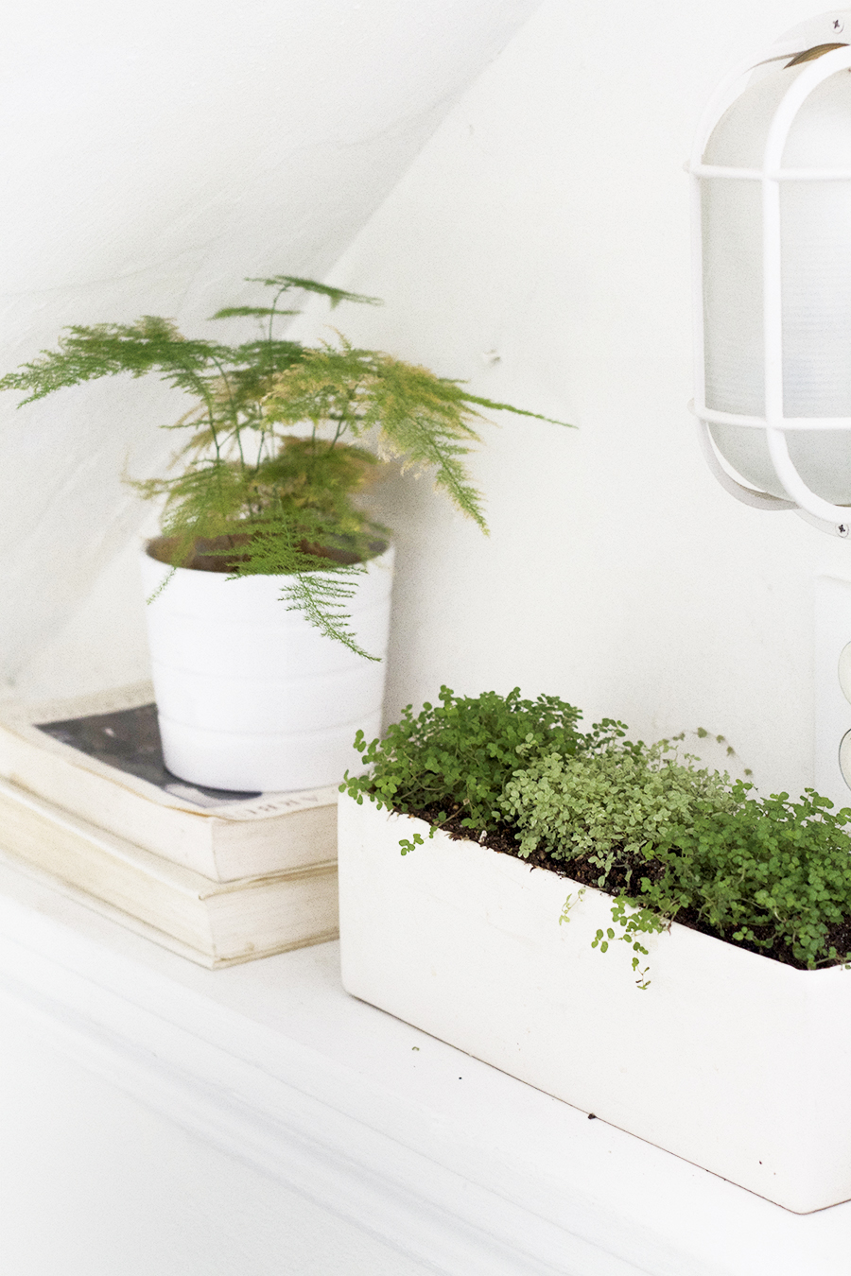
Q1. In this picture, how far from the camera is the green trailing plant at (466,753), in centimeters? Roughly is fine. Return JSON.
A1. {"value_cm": 96}

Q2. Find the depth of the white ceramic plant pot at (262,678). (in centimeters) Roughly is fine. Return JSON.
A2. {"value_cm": 106}

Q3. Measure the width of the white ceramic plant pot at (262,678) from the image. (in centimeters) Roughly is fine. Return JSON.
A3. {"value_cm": 13}

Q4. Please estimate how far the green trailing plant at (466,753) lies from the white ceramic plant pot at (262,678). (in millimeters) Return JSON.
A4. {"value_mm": 148}

